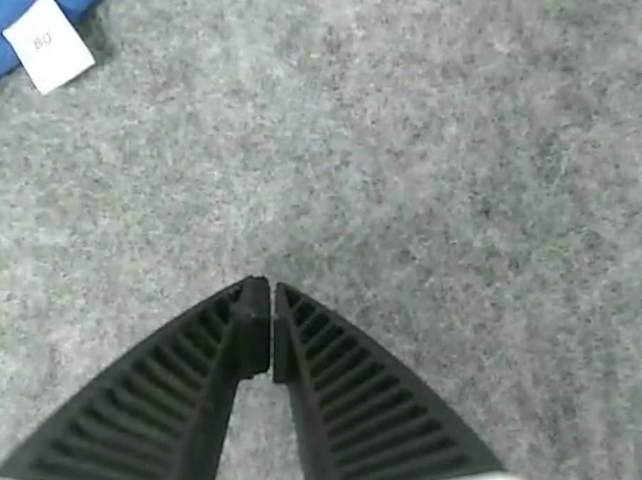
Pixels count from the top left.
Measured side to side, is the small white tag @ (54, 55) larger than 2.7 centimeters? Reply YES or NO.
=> NO
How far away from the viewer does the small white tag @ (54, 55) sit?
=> 136 millimeters
